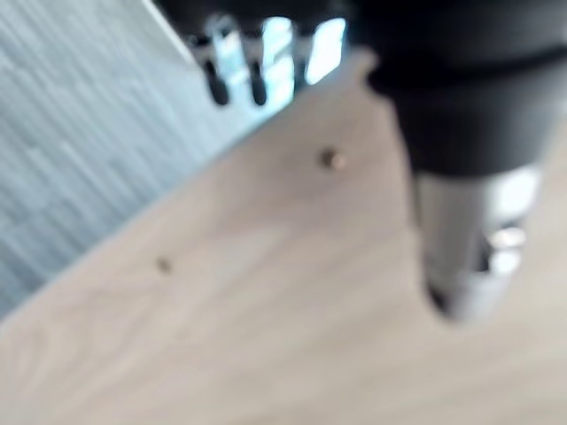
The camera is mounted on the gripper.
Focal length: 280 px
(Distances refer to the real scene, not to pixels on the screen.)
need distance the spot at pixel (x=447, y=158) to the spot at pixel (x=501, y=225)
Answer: Around 60 mm
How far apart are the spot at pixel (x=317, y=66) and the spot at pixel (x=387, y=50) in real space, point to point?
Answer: Around 134 mm
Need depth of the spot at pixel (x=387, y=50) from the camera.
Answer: Around 66 mm
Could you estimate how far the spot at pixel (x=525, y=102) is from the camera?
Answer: Around 60 mm
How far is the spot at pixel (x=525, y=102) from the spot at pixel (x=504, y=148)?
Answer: Around 11 mm
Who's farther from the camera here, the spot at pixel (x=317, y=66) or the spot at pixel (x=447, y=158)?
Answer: The spot at pixel (x=317, y=66)
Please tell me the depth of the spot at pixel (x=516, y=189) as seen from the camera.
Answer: Around 102 mm
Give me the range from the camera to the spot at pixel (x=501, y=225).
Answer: Around 111 mm
